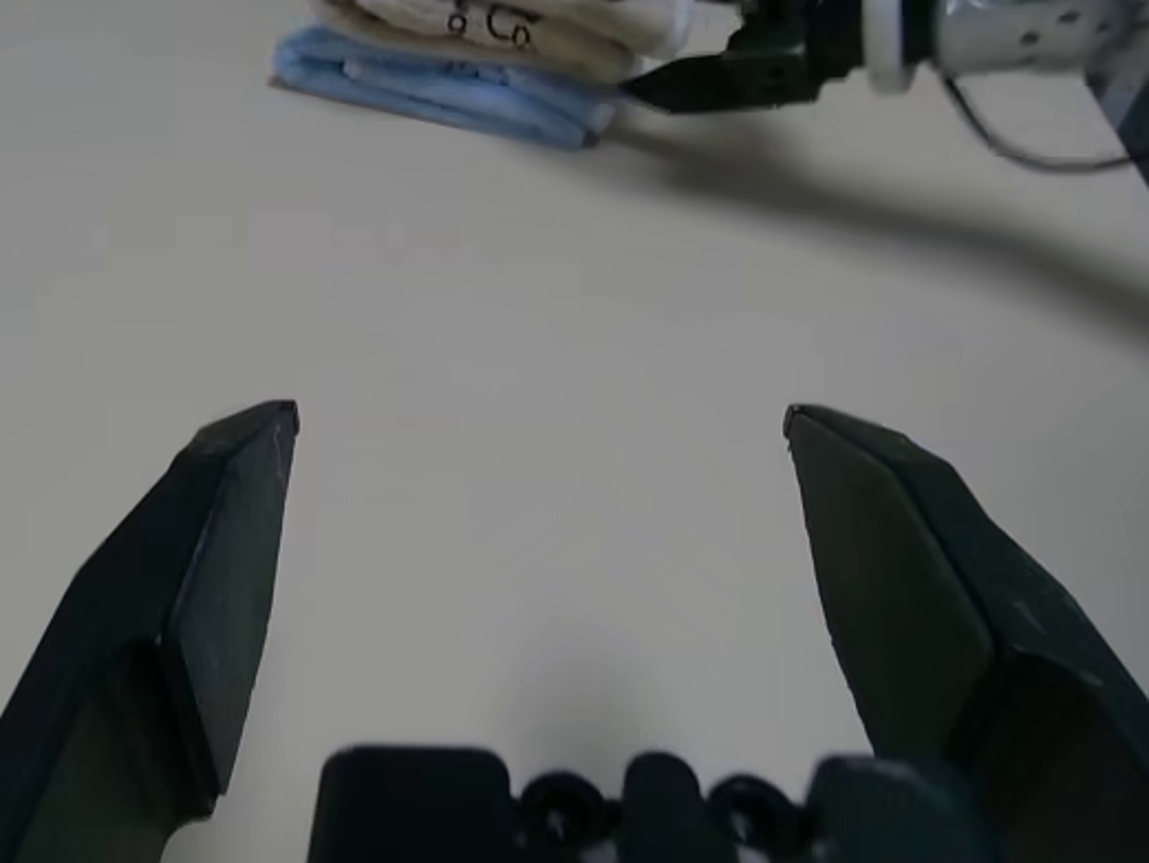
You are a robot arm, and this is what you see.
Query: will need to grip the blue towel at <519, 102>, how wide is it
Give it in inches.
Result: That'd be about 1.3 inches.
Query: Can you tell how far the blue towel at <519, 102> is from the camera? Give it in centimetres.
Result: I'd say 48.7 centimetres.
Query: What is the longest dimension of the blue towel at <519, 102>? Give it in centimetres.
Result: Looks like 19.9 centimetres.
